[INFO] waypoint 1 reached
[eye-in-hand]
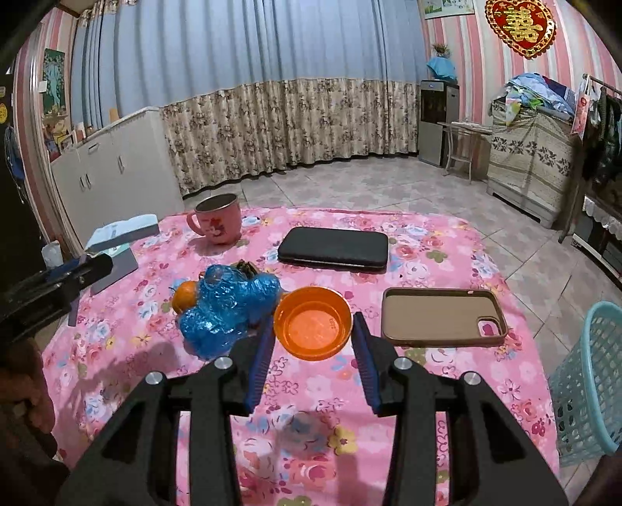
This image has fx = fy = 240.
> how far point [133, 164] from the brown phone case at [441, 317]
~1.848 m
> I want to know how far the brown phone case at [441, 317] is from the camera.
~0.227 m
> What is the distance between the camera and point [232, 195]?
~0.396 m
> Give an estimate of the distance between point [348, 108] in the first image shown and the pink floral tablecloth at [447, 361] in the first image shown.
~2.613 m
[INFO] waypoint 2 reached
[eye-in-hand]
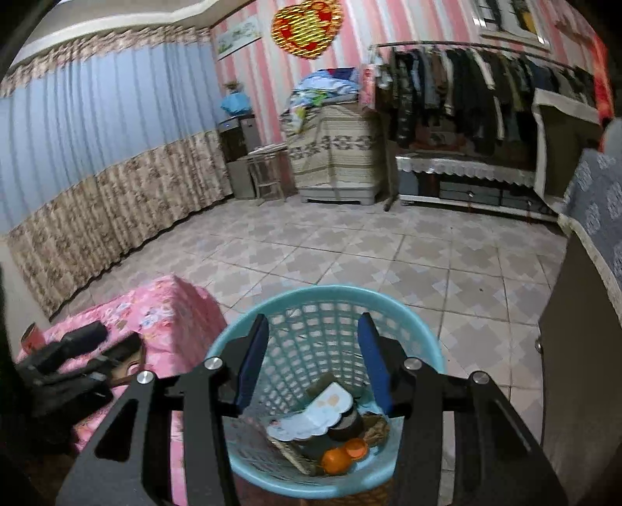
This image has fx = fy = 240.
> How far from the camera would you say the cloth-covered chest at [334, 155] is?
~1.811 m
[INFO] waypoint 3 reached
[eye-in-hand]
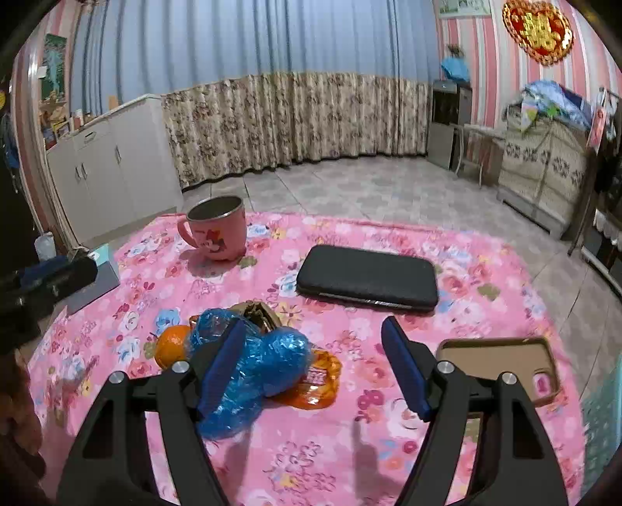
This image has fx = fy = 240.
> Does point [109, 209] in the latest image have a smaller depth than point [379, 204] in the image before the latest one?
yes
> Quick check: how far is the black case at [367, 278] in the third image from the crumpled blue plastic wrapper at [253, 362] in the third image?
~0.150 m
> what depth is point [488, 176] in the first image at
~1.615 m
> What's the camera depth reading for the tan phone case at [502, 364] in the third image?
~0.153 m
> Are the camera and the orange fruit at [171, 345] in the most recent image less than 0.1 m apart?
no
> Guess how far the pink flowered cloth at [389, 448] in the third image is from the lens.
~0.122 m
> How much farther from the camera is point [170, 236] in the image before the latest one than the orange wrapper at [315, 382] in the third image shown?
2.021 m
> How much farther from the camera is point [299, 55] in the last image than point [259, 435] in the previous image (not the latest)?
1.385 m
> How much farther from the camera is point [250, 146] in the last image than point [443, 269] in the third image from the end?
1.721 m
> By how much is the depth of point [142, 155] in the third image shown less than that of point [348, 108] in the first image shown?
1.000 m
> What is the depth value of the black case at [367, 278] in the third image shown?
~0.249 m
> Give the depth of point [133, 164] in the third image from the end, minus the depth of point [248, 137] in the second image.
-1.216 m
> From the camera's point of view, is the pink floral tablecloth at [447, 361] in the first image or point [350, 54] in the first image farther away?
point [350, 54] in the first image
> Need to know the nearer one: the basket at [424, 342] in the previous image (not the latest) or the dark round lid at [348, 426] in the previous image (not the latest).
the basket
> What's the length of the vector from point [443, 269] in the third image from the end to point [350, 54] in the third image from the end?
~2.605 m
